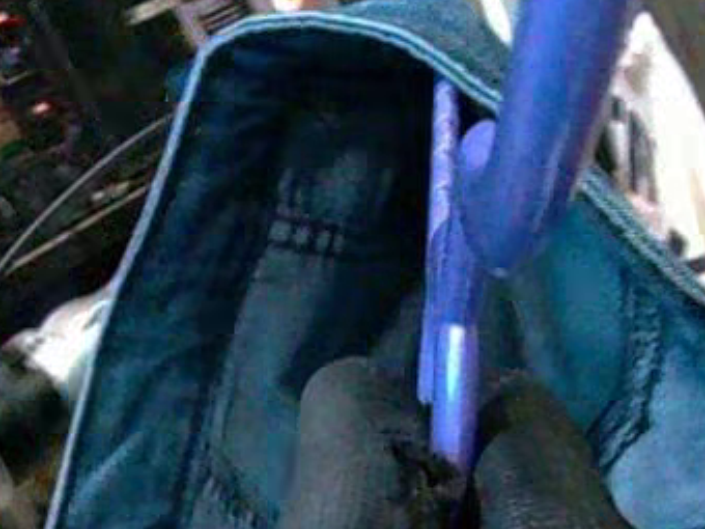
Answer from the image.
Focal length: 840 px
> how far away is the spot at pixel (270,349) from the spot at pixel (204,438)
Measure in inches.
1.2 inches
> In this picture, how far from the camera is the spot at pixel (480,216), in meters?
0.062 meters
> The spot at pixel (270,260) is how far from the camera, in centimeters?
21.7 centimeters
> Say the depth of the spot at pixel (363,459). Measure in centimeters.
7.0 centimeters
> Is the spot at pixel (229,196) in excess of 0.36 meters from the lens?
no
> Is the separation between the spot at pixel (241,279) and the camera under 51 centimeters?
yes
